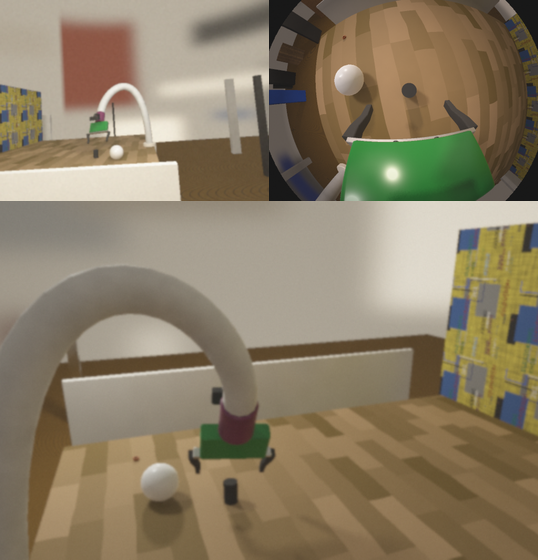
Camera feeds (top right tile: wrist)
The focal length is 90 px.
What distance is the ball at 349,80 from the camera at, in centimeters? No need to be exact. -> 15
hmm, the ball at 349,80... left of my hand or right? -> left
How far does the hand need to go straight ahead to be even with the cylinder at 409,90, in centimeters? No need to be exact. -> 4
